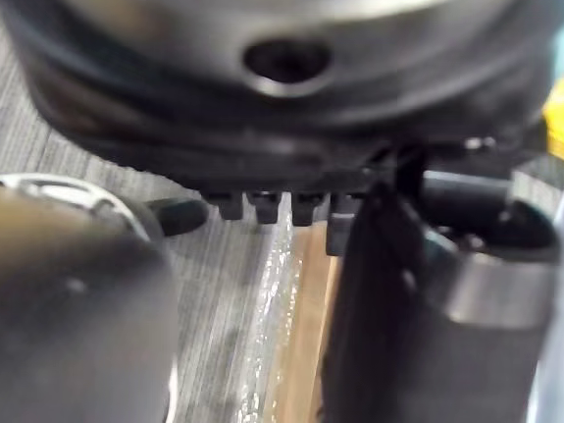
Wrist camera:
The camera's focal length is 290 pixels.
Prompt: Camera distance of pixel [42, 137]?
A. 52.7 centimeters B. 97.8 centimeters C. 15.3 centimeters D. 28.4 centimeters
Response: A.

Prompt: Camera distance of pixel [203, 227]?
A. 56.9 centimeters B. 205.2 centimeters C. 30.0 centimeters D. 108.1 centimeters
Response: A.

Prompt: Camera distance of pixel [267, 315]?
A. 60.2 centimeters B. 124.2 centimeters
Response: A.

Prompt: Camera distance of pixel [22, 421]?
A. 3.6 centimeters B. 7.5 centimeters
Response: B.

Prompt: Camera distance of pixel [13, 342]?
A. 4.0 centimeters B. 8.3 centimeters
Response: B.

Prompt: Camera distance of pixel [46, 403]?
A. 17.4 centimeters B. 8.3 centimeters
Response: B.

